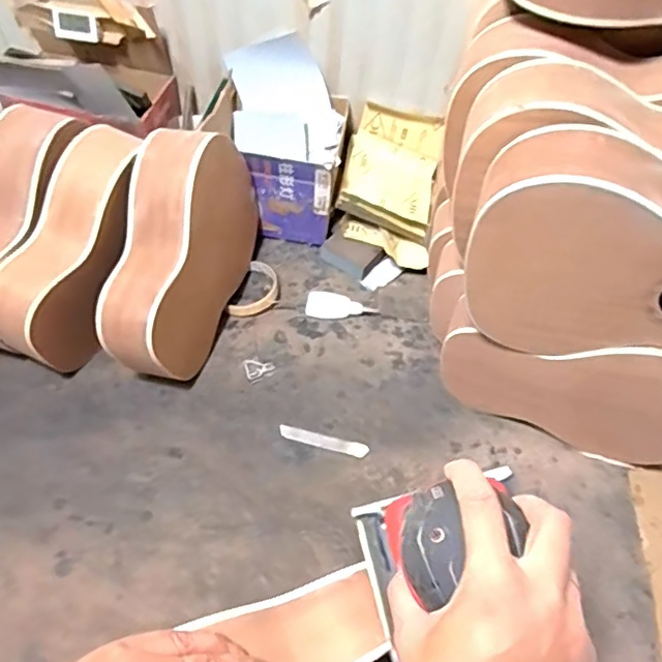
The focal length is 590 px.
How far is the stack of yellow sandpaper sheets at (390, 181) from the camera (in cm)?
81.7
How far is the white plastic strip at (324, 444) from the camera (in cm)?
67.5
